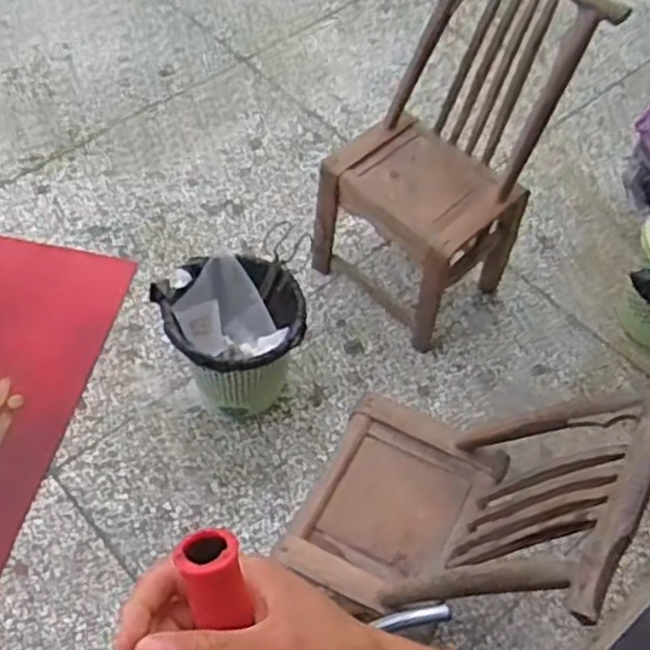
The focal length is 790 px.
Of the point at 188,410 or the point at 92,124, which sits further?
the point at 92,124

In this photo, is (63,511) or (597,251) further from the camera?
(597,251)

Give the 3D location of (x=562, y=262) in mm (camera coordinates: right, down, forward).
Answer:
(610, -158, 2101)

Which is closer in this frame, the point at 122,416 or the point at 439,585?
the point at 439,585

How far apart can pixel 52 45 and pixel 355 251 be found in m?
1.187

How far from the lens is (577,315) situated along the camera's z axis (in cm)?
201.0

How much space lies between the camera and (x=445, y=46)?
255.9cm

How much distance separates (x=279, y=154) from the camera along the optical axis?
2251mm

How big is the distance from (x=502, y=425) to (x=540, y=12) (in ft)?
2.841

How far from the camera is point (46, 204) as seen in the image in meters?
2.050

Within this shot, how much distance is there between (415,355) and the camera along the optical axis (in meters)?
1.877

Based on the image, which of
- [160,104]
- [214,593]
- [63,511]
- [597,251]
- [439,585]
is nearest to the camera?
[214,593]

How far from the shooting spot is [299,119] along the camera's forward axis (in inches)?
92.63

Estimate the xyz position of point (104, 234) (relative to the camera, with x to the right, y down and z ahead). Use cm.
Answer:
(-56.1, -22.8, 200.8)

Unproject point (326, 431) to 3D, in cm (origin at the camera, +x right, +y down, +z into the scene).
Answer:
(0.2, 23.3, 172.4)

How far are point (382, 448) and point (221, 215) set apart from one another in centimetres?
96.7

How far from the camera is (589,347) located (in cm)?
193.5

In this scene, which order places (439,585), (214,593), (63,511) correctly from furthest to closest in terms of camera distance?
1. (63,511)
2. (439,585)
3. (214,593)

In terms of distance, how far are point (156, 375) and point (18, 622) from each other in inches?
23.77

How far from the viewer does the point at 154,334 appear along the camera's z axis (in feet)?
6.050

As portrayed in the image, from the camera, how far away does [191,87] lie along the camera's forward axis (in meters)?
2.390

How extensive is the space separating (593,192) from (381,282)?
68.8cm

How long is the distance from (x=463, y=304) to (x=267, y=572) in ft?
5.497
